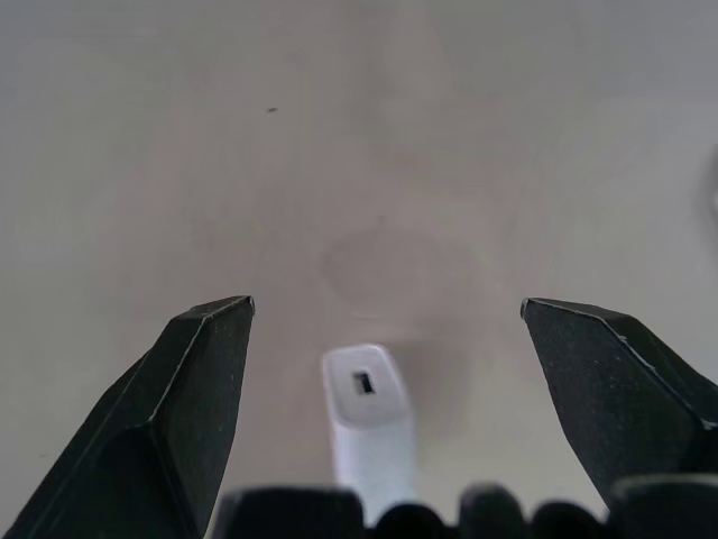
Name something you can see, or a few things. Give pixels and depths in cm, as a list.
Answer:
- white charger [367,421]: 11.7 cm

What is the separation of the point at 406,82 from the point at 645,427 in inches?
3.89

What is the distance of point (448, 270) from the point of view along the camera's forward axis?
141 millimetres

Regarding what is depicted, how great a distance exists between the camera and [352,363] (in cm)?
13.5

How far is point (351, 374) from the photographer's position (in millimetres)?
131

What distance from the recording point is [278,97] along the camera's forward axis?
0.118 meters

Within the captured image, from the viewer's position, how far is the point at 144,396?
0.062 meters

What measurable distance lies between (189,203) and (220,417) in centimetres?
6.4

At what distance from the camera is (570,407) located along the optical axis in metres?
0.086

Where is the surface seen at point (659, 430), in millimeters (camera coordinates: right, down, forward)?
(45, 24, 64)

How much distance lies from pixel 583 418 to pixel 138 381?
7.7cm

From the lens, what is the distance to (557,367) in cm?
9.1

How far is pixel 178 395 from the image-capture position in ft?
0.210

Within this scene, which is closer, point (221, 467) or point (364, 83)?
point (221, 467)

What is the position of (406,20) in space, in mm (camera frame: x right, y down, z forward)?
(14, -67, 118)

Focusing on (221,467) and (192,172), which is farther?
(192,172)

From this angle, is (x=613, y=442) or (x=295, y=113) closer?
(x=613, y=442)

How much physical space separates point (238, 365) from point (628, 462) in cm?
7.4
